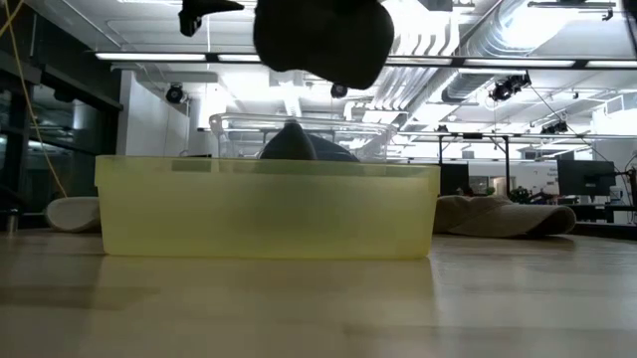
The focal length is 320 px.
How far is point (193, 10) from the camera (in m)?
0.511
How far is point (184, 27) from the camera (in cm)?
52.2
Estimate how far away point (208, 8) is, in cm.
50.5
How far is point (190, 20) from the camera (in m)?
0.513
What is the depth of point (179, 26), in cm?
52.7
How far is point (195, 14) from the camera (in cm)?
50.7
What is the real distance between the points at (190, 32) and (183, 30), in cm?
1.1
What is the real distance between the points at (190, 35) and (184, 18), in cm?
2.6
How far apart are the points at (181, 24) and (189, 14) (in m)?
0.020
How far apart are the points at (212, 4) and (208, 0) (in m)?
0.013
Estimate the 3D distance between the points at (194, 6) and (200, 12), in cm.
1.1
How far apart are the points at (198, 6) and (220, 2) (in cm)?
3.4
